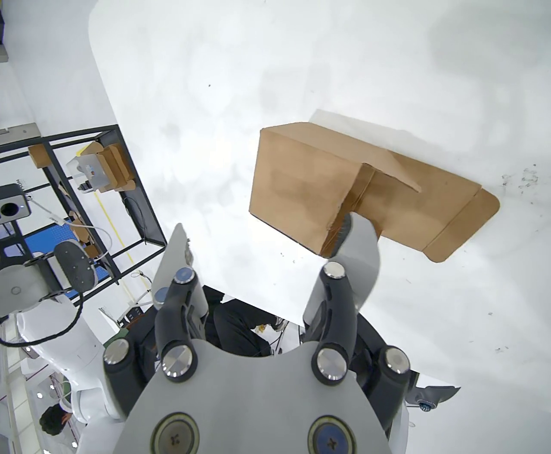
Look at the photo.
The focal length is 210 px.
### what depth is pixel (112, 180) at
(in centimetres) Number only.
117.1

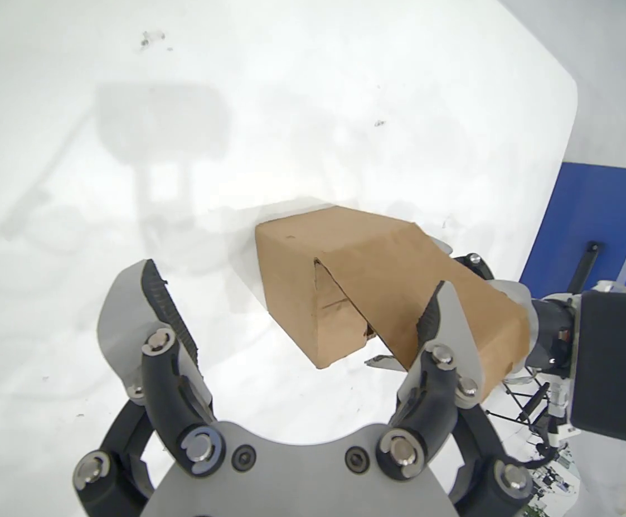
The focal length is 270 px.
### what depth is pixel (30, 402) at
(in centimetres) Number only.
15.4

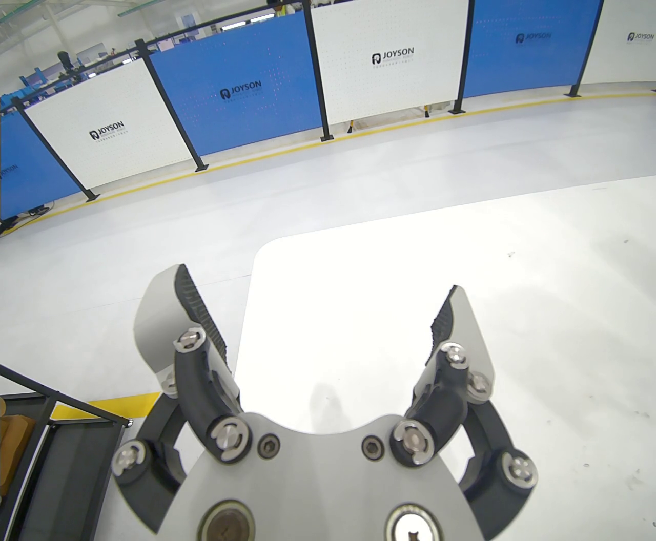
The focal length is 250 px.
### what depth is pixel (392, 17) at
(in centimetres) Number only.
193.7

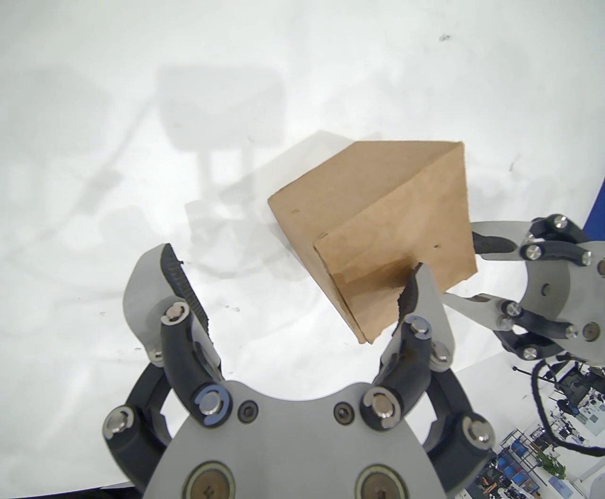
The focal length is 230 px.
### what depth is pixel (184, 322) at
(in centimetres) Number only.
7.7

